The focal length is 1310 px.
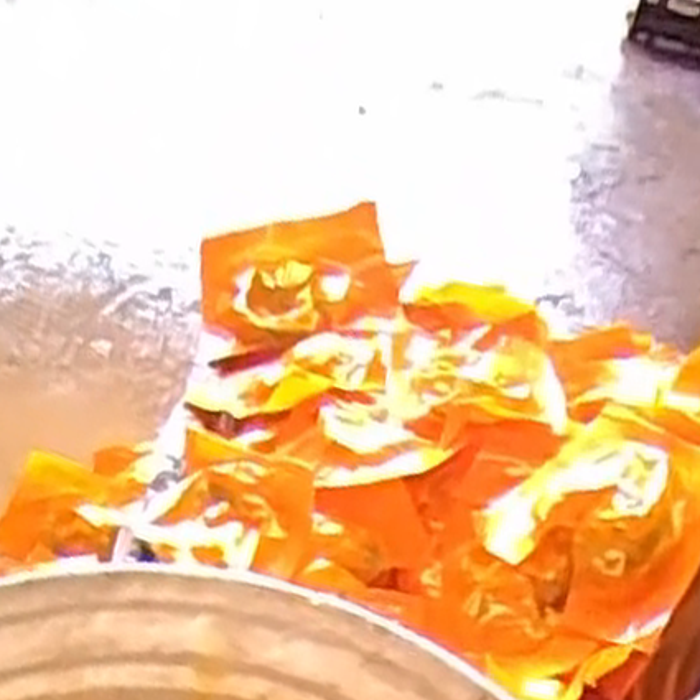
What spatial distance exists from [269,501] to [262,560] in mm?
29

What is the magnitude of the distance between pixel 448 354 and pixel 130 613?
0.29 metres

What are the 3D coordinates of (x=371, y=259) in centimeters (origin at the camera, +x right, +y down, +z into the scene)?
(1.1, -4.8, 70.6)

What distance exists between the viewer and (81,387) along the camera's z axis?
1017mm

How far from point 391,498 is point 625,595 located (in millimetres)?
108

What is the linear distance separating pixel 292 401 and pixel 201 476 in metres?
0.06

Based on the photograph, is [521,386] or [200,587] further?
[521,386]

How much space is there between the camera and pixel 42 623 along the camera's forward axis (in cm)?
41.3

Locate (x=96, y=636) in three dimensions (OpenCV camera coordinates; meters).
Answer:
(-0.083, 0.094, 0.422)

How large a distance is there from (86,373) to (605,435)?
0.54 metres

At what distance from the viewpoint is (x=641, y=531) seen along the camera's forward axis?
541 mm

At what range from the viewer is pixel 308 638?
16.46 inches

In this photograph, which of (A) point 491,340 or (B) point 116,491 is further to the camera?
(B) point 116,491

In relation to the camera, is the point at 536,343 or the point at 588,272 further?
the point at 588,272

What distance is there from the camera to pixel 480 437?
0.62 m

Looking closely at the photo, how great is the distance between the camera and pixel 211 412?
64.3cm

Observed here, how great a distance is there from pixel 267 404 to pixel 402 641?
0.24 meters

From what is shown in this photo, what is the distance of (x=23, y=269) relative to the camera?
1084 mm

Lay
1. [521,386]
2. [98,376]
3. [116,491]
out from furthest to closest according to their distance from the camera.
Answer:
[98,376] > [116,491] > [521,386]

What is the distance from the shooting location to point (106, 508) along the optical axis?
2.823 ft

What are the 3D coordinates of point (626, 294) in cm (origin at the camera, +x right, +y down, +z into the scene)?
(25.1, -5.0, 120.4)

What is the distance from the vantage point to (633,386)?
2.174 ft

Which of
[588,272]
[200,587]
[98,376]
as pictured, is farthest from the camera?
[588,272]
